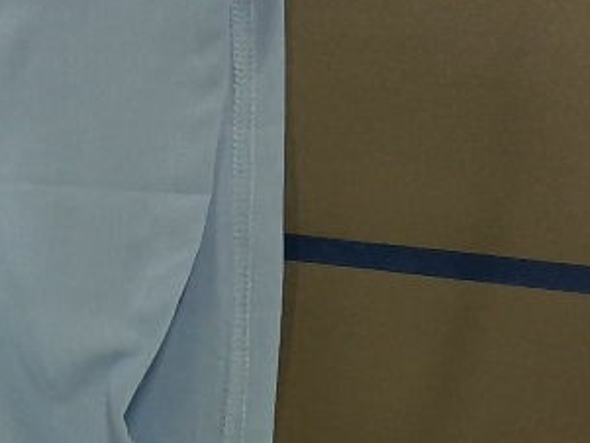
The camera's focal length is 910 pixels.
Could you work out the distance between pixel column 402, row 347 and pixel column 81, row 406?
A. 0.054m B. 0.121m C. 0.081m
B.
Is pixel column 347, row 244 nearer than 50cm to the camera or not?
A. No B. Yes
B.
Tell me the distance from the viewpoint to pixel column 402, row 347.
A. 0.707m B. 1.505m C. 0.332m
C.
